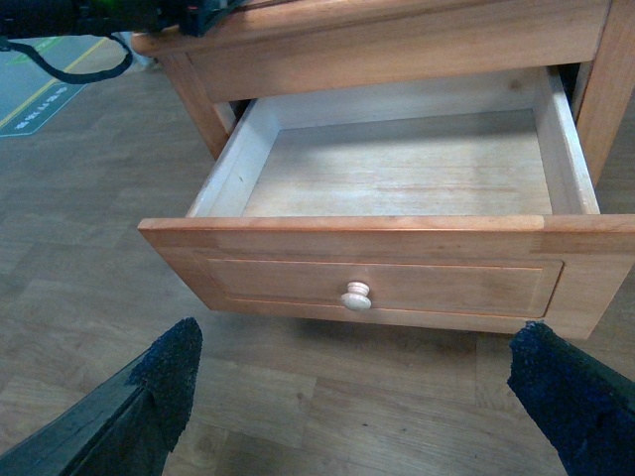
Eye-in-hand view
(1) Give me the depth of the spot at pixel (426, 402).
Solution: 0.579 m
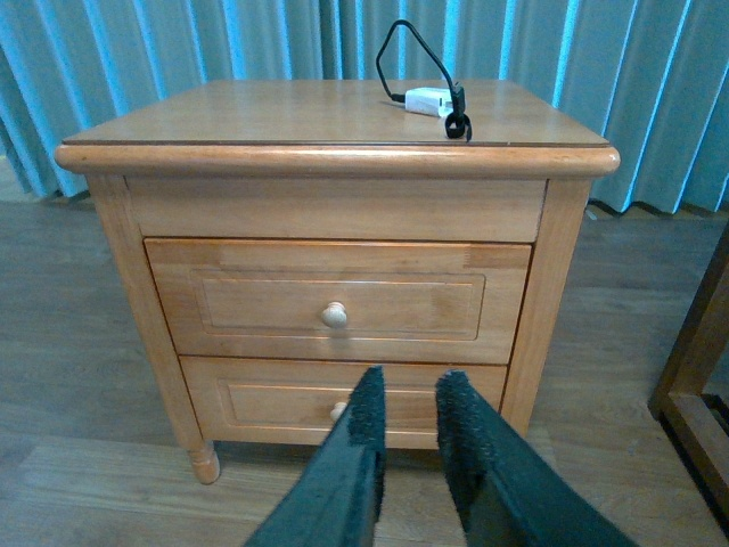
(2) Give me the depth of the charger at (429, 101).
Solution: 0.468 m
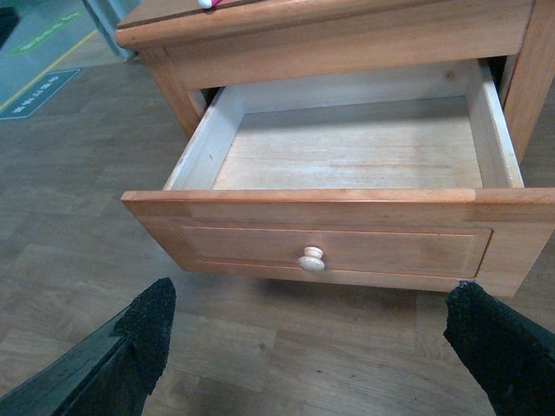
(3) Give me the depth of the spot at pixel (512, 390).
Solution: 0.077 m
